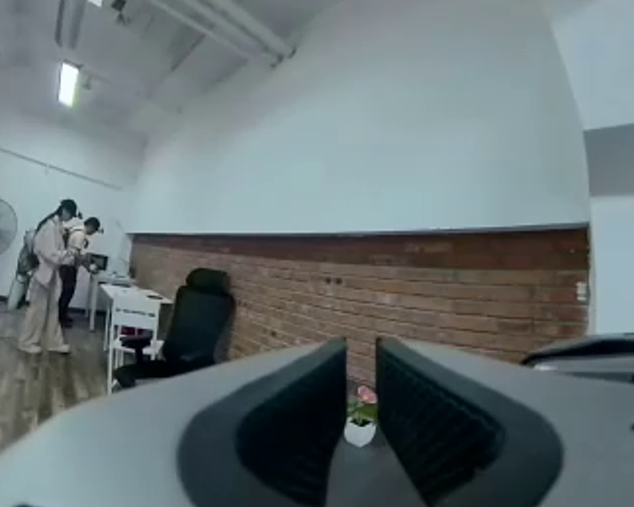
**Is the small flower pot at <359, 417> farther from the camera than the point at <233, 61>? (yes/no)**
No.

